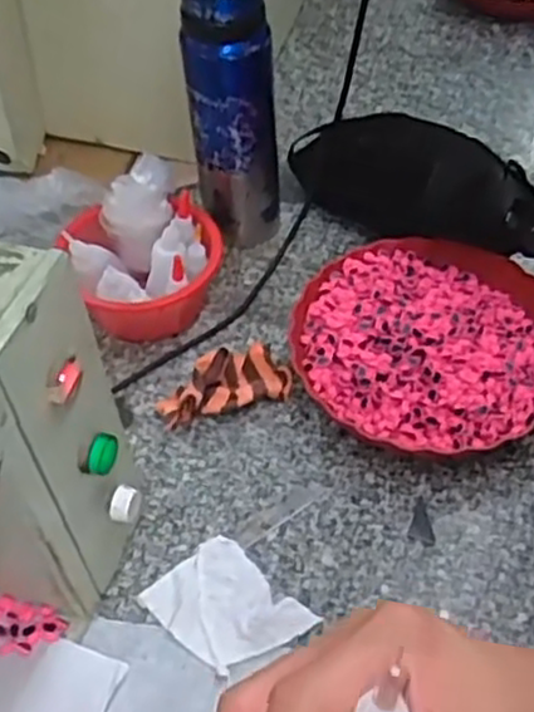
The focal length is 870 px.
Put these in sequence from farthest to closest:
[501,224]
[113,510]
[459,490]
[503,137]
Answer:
1. [503,137]
2. [501,224]
3. [459,490]
4. [113,510]

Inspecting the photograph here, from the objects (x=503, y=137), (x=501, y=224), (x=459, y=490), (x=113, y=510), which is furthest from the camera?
(x=503, y=137)

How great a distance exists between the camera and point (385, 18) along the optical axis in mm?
1201

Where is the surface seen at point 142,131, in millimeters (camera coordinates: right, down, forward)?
(-140, -255, 1004)

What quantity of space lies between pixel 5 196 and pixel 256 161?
0.827ft

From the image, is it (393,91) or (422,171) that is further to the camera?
(393,91)

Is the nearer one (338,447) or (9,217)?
(338,447)

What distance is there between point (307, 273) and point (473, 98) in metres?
0.371

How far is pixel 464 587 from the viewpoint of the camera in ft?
2.158

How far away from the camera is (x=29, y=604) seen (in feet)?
2.122

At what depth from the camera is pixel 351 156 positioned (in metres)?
0.916

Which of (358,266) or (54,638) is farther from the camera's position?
(358,266)

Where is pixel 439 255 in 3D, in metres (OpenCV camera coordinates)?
(0.168, -0.097, 0.835)

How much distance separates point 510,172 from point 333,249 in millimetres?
197

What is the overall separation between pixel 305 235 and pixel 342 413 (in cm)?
26.2

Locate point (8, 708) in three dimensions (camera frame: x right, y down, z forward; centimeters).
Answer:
(-17.5, 24.1, 60.0)

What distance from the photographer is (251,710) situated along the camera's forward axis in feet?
0.858

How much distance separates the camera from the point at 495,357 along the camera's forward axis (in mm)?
749

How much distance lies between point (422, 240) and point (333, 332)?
0.140m

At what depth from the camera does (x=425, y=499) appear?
2.329 feet

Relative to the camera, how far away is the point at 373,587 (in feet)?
2.173

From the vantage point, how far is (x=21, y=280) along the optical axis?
48.3cm

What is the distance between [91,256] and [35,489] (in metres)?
0.332
